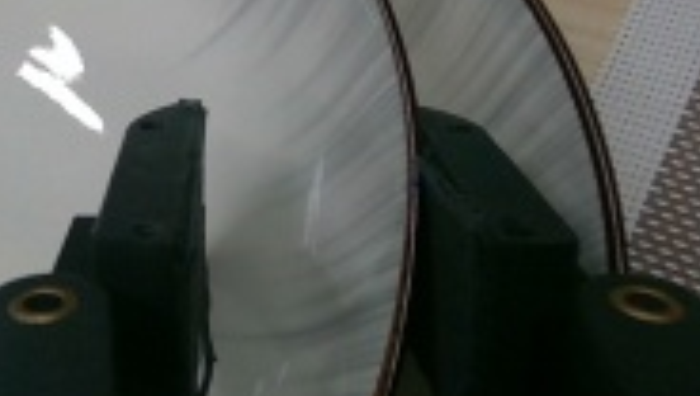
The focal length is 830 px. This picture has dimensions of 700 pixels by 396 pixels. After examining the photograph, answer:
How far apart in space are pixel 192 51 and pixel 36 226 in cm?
3.7

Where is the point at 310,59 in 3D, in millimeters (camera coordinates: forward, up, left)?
(108, 18, 5)

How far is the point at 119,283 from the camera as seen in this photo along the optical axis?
70mm

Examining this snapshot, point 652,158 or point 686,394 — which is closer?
point 686,394

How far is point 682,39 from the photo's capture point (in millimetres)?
147

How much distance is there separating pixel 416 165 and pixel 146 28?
0.07 m

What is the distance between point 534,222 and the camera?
7.4 cm

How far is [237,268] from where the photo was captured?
4.19 inches

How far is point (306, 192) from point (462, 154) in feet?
0.08

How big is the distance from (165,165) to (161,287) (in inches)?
0.58

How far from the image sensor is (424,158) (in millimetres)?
87

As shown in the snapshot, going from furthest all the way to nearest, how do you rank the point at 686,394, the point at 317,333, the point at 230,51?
the point at 230,51
the point at 317,333
the point at 686,394

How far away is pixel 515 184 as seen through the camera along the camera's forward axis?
80 mm

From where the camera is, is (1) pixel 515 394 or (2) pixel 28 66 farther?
(2) pixel 28 66

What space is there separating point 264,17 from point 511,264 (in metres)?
0.06

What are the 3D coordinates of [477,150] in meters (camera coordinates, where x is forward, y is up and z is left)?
(0.086, 0.005, -0.012)

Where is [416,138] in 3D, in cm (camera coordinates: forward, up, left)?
(8.8, 0.6, -0.7)

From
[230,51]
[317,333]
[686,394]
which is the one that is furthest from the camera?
[230,51]

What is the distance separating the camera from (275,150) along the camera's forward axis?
11.2cm

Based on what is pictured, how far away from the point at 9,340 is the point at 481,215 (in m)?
0.04

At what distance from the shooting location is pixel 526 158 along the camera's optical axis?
0.09 meters

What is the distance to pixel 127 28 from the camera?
139 mm
